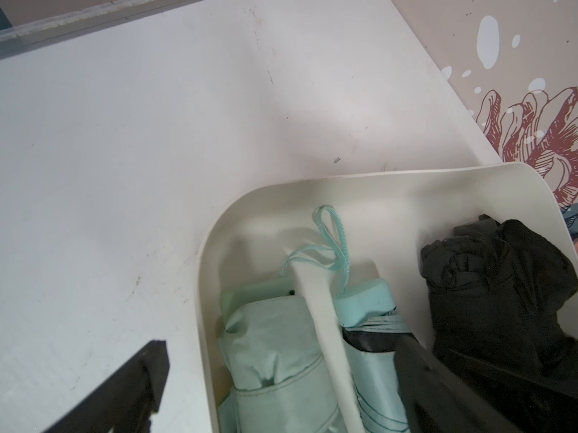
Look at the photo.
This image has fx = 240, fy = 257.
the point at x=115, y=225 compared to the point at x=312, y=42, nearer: the point at x=115, y=225
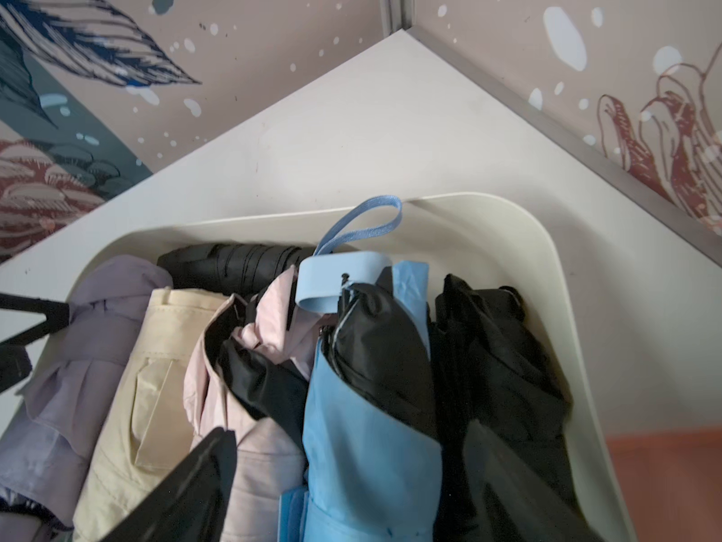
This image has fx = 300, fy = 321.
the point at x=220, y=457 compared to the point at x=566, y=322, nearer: the point at x=220, y=457
